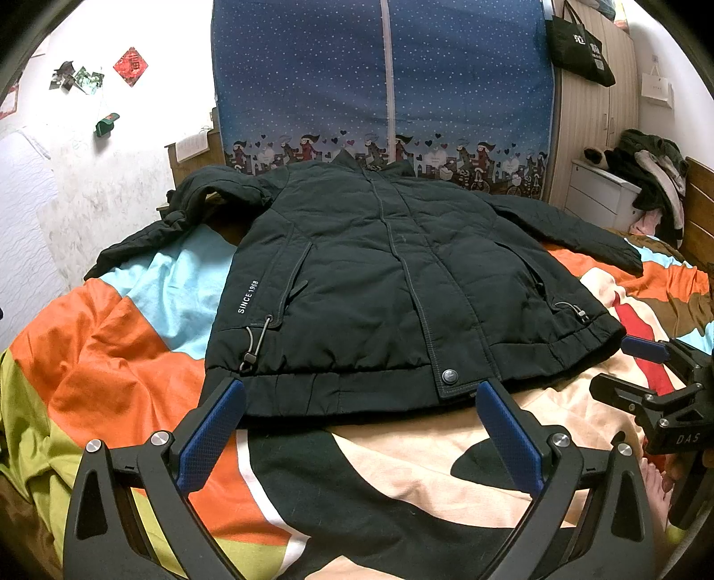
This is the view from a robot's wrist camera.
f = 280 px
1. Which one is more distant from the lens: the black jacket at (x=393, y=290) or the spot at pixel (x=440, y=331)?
Looks like the black jacket at (x=393, y=290).
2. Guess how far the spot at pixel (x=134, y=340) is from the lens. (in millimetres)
258 millimetres or so.
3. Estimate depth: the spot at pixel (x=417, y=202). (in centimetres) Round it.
Roughly 53 centimetres from the viewpoint.
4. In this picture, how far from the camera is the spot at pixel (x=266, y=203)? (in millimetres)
Close to 466 millimetres.
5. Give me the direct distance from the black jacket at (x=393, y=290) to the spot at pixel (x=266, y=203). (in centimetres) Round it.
32 centimetres
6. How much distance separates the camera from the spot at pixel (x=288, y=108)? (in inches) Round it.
Roughly 35 inches.
